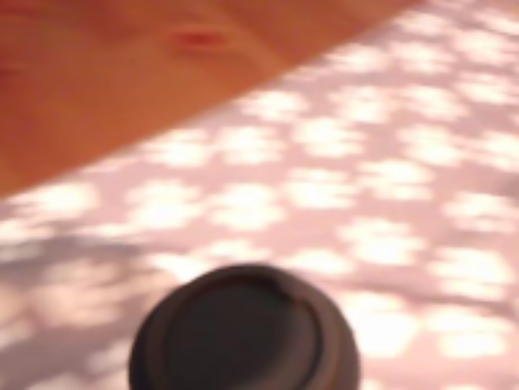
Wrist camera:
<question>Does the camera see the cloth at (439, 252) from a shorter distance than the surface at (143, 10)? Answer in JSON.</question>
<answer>{"answer": true}</answer>
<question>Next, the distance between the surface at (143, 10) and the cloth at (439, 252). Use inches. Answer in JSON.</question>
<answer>{"answer_in": 10.4}</answer>
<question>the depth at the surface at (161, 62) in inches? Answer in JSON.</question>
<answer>{"answer_in": 16.0}</answer>
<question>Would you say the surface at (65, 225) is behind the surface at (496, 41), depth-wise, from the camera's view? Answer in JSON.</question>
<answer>{"answer": false}</answer>
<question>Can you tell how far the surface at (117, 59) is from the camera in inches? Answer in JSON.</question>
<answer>{"answer_in": 16.0}</answer>
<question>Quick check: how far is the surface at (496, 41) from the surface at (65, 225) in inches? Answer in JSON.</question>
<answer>{"answer_in": 12.2}</answer>
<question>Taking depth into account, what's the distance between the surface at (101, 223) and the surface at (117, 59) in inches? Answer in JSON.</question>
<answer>{"answer_in": 5.4}</answer>
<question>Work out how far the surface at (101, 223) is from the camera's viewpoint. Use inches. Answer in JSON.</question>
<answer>{"answer_in": 12.3}</answer>
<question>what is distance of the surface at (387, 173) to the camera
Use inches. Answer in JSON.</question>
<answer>{"answer_in": 13.9}</answer>
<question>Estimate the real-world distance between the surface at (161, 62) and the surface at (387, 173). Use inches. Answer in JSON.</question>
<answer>{"answer_in": 6.4}</answer>
